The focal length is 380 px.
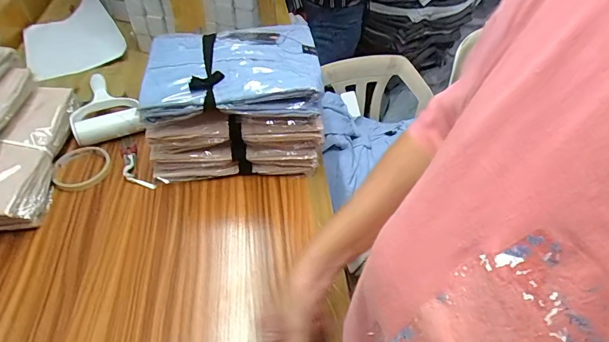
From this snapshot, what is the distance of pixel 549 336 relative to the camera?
0.16m

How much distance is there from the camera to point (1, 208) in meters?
0.49

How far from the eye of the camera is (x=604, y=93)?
0.16 metres

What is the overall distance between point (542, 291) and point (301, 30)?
576 millimetres

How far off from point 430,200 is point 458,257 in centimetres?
3.4

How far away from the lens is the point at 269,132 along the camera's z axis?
0.56 metres

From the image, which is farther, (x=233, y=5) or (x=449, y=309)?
(x=233, y=5)

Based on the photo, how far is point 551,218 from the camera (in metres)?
0.16

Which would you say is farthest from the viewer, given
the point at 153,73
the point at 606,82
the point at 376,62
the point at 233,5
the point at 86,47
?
the point at 376,62

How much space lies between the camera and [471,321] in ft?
0.60

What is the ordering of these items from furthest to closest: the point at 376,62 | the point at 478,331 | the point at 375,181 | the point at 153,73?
the point at 376,62 > the point at 153,73 > the point at 375,181 > the point at 478,331

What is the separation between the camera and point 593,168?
0.501ft

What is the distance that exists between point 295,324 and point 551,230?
0.28 meters

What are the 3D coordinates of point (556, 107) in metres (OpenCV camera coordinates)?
(0.113, -0.028, 0.172)

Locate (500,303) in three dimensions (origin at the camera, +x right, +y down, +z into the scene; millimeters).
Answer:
(89, 60, 175)

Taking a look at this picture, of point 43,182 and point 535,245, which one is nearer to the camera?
point 535,245

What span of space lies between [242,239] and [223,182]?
4.64 inches

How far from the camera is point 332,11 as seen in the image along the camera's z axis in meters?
1.12

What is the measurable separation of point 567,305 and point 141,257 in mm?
497

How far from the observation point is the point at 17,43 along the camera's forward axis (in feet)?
3.03

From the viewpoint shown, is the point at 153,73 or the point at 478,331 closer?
the point at 478,331

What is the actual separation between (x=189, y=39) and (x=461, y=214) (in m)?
0.53

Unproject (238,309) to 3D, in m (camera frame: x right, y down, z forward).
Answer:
(-0.083, 0.173, 0.477)
